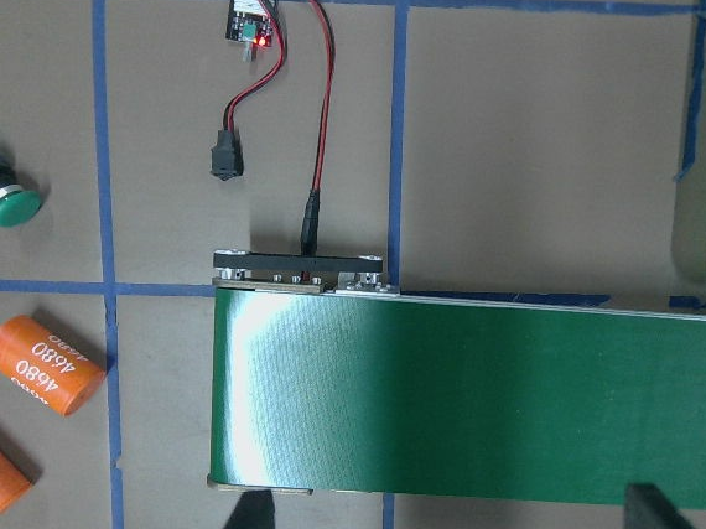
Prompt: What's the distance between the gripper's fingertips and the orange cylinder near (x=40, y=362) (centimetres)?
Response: About 41.5 centimetres.

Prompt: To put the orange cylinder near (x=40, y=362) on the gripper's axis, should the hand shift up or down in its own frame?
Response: Down.

